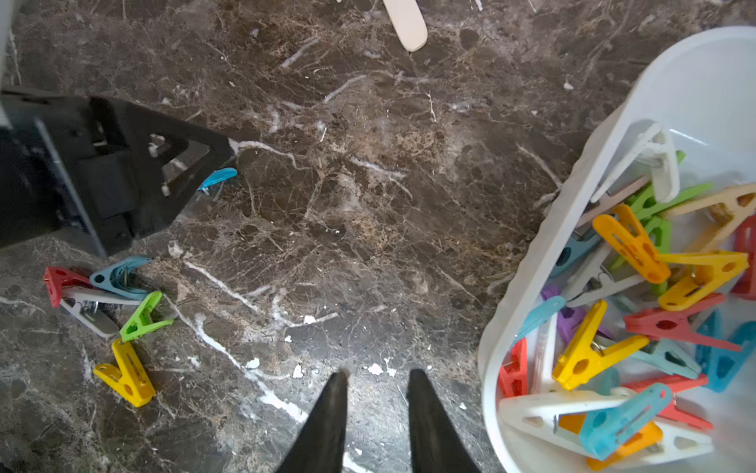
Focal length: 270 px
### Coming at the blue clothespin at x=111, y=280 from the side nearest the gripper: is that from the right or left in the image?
right

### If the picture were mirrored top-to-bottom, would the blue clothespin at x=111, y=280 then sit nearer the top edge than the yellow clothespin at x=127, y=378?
no

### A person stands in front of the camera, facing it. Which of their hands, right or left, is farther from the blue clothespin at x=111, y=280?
left

